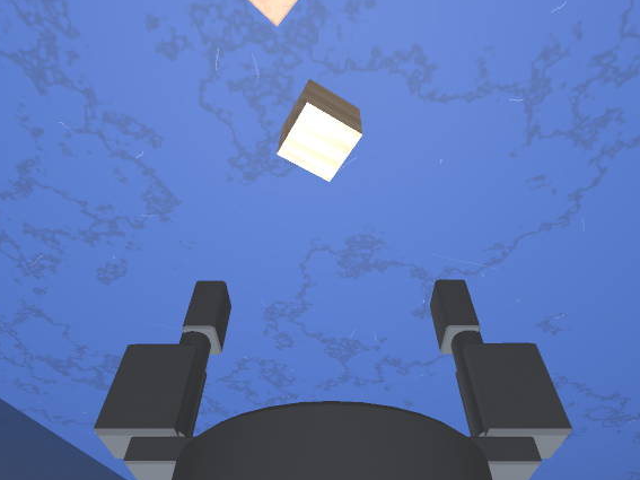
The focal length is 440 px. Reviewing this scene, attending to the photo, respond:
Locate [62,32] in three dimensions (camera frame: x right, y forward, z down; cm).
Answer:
(-11.3, 19.6, -9.1)

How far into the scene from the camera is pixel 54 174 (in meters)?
0.242

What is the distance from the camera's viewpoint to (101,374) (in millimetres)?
363

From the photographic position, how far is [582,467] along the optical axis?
460mm

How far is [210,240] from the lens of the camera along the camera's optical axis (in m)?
0.269

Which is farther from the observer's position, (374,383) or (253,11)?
(374,383)

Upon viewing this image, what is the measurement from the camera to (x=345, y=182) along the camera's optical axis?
0.242 meters

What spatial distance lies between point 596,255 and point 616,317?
0.229 ft

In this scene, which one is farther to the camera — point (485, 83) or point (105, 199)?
point (105, 199)

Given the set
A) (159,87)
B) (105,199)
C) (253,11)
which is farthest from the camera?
(105,199)

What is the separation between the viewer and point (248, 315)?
313 millimetres

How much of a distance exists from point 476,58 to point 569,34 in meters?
0.039

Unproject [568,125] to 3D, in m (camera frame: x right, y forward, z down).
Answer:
(0.124, 0.219, -0.056)

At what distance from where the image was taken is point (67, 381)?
37.0cm

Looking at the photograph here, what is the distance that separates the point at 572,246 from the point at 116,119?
268 millimetres

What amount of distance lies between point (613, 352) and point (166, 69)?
1.195ft

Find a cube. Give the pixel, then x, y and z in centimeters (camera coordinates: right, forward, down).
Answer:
(320, 131), at (0.0, 19.3, -4.7)

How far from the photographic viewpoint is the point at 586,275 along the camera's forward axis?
0.927ft
